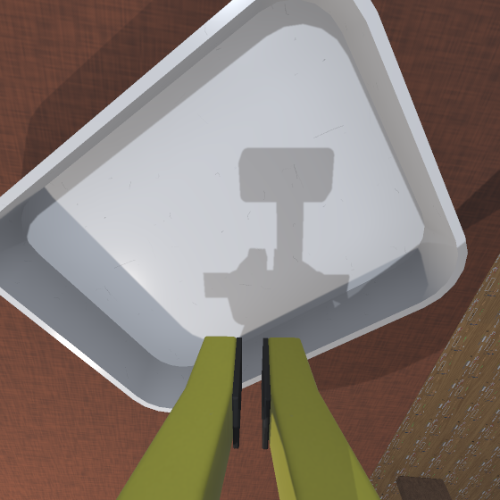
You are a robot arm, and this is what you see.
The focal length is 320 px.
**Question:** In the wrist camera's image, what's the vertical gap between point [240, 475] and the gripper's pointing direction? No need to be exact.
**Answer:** 30 centimeters down

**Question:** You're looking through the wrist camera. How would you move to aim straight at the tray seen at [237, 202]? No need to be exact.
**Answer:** 1 centimeter left, 0 centimeters up

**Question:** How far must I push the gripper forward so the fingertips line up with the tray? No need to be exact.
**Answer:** ~12 centimeters

